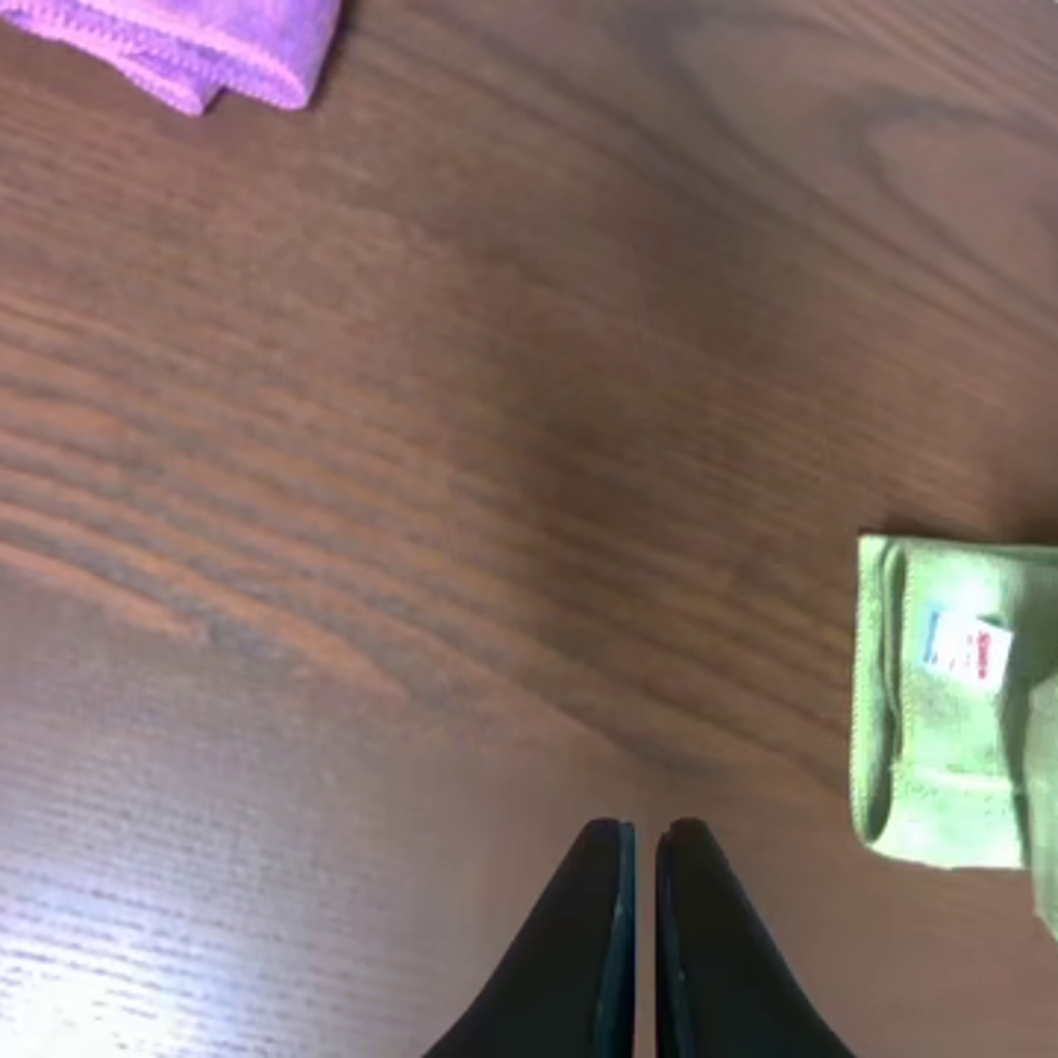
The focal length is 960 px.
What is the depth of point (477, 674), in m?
0.29
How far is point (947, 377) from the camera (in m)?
0.36
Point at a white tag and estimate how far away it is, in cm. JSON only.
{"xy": [968, 645], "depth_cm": 32.7}
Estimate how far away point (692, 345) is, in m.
0.33
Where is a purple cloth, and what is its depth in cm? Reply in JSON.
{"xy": [192, 45], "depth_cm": 27.3}
